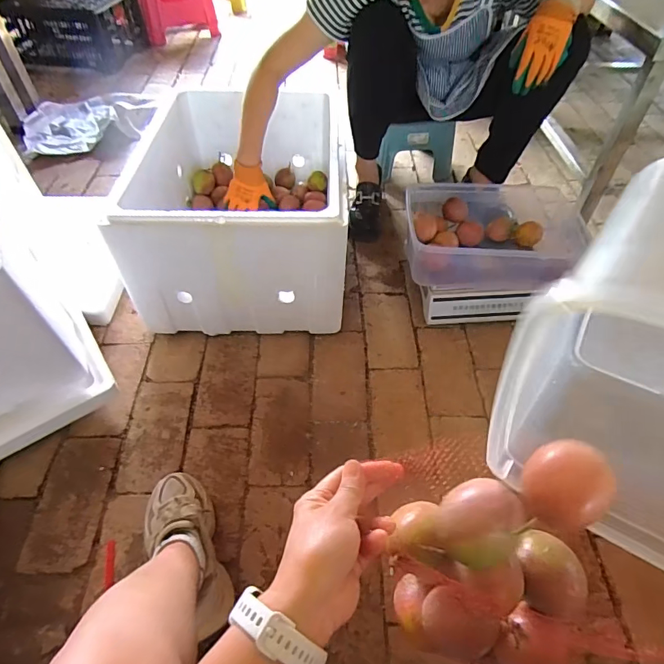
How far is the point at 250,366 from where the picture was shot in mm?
965

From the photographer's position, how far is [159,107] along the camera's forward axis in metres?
1.050

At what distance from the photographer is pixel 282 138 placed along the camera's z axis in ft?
4.013

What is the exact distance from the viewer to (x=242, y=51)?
6.614 ft

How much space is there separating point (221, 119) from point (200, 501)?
965 millimetres

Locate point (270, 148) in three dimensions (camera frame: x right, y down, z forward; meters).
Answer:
(-0.171, -0.513, 1.243)

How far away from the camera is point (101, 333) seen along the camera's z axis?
3.317 feet

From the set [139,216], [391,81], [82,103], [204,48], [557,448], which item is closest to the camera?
[557,448]

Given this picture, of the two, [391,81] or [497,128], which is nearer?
[391,81]

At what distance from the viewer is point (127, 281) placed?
88.1cm

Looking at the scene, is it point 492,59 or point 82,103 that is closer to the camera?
point 492,59

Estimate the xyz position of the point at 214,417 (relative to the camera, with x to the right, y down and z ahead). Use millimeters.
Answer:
(-236, 171, 887)

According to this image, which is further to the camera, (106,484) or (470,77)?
(470,77)

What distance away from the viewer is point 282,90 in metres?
1.140

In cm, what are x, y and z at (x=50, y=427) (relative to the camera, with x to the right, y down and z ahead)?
(-54.1, 18.4, 85.3)

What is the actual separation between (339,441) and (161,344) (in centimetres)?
46.8

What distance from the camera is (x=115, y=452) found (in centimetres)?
84.0

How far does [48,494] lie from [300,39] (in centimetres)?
103.7

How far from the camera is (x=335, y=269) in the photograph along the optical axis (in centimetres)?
88.4

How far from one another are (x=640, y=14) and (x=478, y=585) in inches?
59.67

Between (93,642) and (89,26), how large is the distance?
7.182 ft

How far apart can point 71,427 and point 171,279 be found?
347 mm

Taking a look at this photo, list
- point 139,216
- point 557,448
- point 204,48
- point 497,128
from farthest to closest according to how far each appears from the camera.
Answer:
point 204,48, point 497,128, point 139,216, point 557,448
